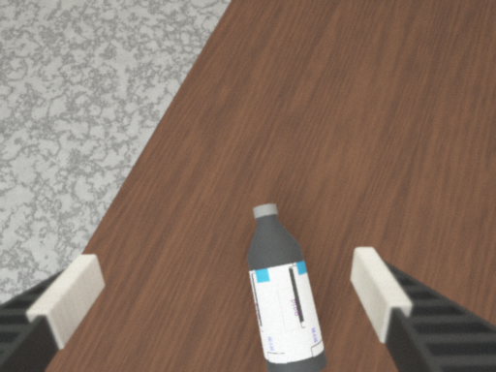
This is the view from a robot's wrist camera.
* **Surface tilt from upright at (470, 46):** 90 degrees
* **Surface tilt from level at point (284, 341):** 20 degrees
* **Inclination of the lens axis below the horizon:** 75 degrees
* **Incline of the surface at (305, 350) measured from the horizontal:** 15 degrees
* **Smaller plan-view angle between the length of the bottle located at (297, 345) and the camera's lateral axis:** 79 degrees
